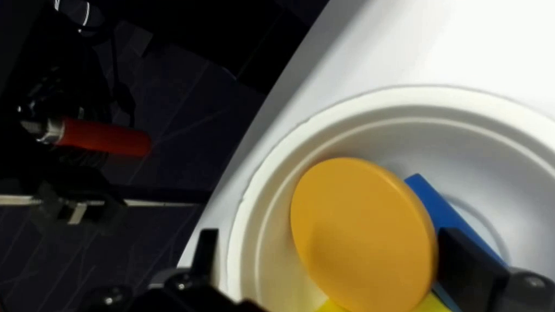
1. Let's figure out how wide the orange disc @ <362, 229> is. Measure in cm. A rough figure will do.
About 7 cm.
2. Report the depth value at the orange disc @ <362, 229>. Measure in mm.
Maybe 172 mm.
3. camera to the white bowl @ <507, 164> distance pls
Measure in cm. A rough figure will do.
Around 16 cm.
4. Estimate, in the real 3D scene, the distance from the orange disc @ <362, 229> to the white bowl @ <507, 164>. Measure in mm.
Roughly 62 mm in a straight line.
